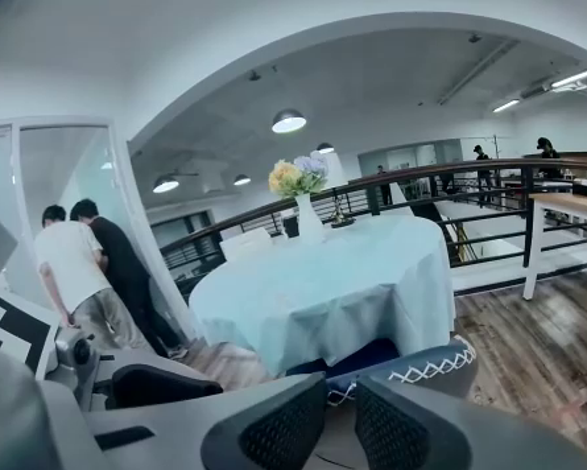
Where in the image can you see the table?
(330,280)

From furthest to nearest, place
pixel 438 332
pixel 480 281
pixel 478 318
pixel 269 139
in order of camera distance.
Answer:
pixel 269 139, pixel 480 281, pixel 478 318, pixel 438 332

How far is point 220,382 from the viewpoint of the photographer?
3.832 ft

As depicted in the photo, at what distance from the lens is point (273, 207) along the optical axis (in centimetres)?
149.1

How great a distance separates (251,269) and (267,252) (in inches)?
7.87

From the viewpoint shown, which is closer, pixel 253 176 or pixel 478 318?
pixel 478 318

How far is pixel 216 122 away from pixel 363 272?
16.338ft

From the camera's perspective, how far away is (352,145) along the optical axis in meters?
5.318

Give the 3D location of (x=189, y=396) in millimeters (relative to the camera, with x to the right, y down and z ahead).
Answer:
(-102, 135, 138)

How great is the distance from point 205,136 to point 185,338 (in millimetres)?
4401

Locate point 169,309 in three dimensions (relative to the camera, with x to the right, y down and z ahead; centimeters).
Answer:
(-128.4, 68.7, 185.4)

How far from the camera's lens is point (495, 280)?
1009 millimetres

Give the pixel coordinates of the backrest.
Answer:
[426,365]

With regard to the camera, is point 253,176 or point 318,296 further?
point 253,176

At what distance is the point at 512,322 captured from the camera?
0.665 meters

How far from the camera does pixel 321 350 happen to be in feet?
1.186

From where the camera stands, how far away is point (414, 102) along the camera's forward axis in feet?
14.420

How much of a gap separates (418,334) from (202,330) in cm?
55.1

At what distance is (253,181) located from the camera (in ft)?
19.717
